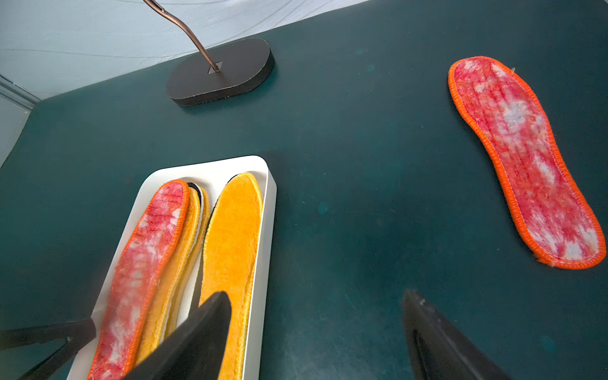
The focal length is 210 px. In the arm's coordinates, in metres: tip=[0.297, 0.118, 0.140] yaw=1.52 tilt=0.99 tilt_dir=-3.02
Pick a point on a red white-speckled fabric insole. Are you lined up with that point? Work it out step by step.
Red white-speckled fabric insole: pixel (499, 107)
Where the gripper would land if lowered straight down: (346, 311)
Offset right in the image ≈ 0.193 m
Offset up in the image ≈ 0.197 m
Image right, in the arm's axes = (cos(yaw), sin(yaw)) = (cos(1.52), sin(1.52)) = (0.051, 0.999)
Image up, in the arm's axes = (-sin(yaw), cos(yaw)) = (-0.999, 0.051)
Move = offset right × image right + offset up × image up = 0.193 × (0.051, 0.999) + 0.197 × (-0.999, 0.051) = (-0.187, 0.203) m
New position = tip + move = (0.297, 0.118) + (-0.187, 0.203) = (0.110, 0.321) m
Length of the move = √((-0.187)² + 0.203²) = 0.276 m
Lined up (within 0.02 m)? 0.276 ≥ 0.02, so no
